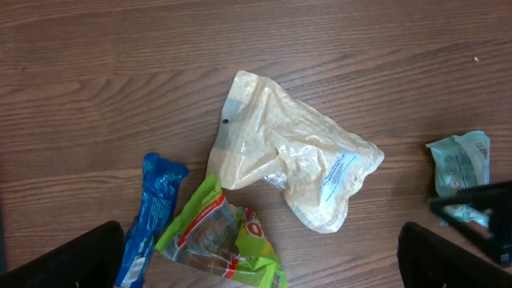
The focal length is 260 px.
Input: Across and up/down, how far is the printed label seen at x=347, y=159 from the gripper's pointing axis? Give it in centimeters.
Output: 11.2 centimeters right / 8.5 centimeters down
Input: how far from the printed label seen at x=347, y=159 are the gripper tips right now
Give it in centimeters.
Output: 25.2 centimeters
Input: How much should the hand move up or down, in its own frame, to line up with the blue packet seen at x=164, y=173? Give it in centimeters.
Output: 10.0 centimeters down
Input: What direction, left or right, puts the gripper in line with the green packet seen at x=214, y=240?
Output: left
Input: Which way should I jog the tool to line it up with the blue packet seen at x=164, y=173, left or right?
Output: left
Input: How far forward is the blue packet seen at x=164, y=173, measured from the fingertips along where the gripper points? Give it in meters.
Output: 0.201 meters
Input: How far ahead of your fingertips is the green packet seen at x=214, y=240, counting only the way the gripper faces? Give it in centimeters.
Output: 14.7 centimeters
